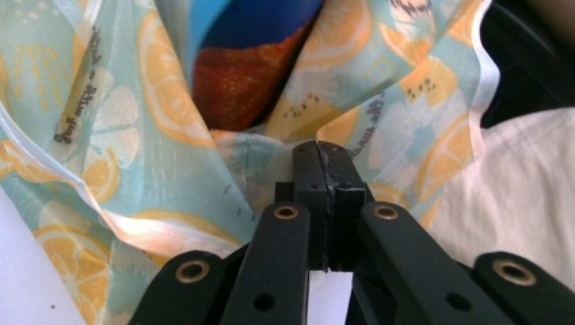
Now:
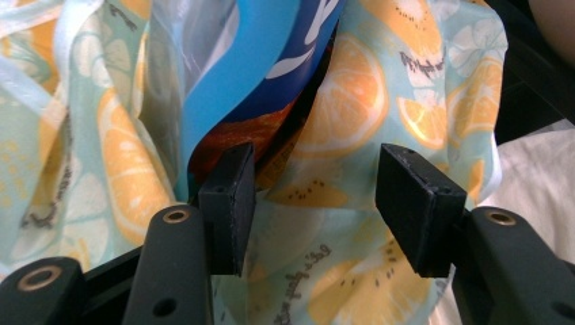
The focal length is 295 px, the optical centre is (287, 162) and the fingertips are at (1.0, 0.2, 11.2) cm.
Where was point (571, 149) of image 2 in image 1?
[561, 125]
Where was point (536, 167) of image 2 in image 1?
[527, 140]
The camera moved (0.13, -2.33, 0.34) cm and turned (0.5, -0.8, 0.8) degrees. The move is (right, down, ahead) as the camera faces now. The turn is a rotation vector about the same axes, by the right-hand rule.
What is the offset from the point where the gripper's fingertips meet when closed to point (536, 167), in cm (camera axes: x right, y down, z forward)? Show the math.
In image 1: (527, 140)
Lens distortion: small
Corrected for the turn = (527, 140) rotated by (-0.5, 0.8, -0.8) degrees = (533, 139)
Disparity in y = 139 - 167 = -28 px
Pixels from centre = 139 - 162 = -23 px
Depth = (focal length × move down - pixels from centre × move ahead) / disparity = (295 × (-2.33) - (-23) × 0.34) / (-28) = (-687.35 - (-7.82)) / (-28) = -679.53 / (-28) = 24.3 cm
Right of the camera ≈ 20.8 cm
Down from the camera ≈ 0.4 cm
From the fingertips = (right, down, depth) - fingertips = (20.8, 0.4, 24.3) - (1.0, 0.2, 11.2) = (19.8, 0.2, 13.1) cm
Between the fingers? no
